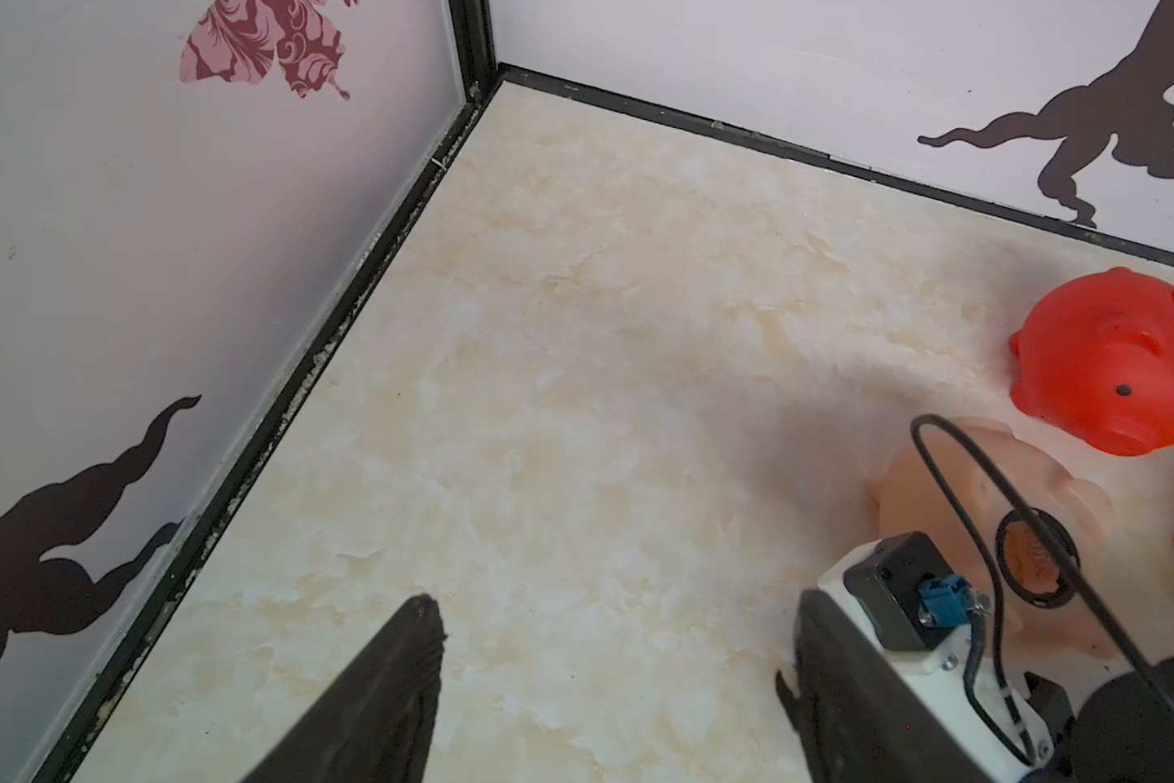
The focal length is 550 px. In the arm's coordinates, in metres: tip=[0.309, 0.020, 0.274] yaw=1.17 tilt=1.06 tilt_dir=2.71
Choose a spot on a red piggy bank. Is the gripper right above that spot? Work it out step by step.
Red piggy bank: pixel (1129, 375)
Where the gripper would land: (583, 684)
Gap right in the picture ~ 0.337 m
Gap up in the picture ~ 0.150 m
Picture right, in the arm's axes = (cos(yaw), sin(yaw)) = (cos(1.17), sin(1.17)) = (0.390, 0.921)
Picture up, in the arm's axes = (-sin(yaw), cos(yaw)) = (-0.921, 0.390)
Move = gap right * picture right + gap up * picture up = 0.337 * (0.390, 0.921) + 0.150 * (-0.921, 0.390) = (-0.007, 0.369) m
New position = tip + move = (0.309, 0.020) + (-0.007, 0.369) = (0.302, 0.389) m
Distance to move = sqrt((-0.007)**2 + 0.369**2) = 0.369 m
Lined up (within 0.02 m)? 0.369 >= 0.02, so no
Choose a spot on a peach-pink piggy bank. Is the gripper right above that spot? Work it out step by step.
Peach-pink piggy bank: pixel (1048, 617)
Where the gripper would land: (583, 684)
Gap right in the picture ~ 0.225 m
Gap up in the picture ~ 0.024 m
Picture right, in the arm's axes = (cos(yaw), sin(yaw)) = (cos(1.17), sin(1.17)) = (0.390, 0.921)
Picture up, in the arm's axes = (-sin(yaw), cos(yaw)) = (-0.921, 0.390)
Move = gap right * picture right + gap up * picture up = 0.225 * (0.390, 0.921) + 0.024 * (-0.921, 0.390) = (0.066, 0.217) m
New position = tip + move = (0.309, 0.020) + (0.066, 0.217) = (0.375, 0.237) m
Distance to move = sqrt(0.066**2 + 0.217**2) = 0.227 m
Lined up (within 0.02 m)? 0.227 >= 0.02, so no
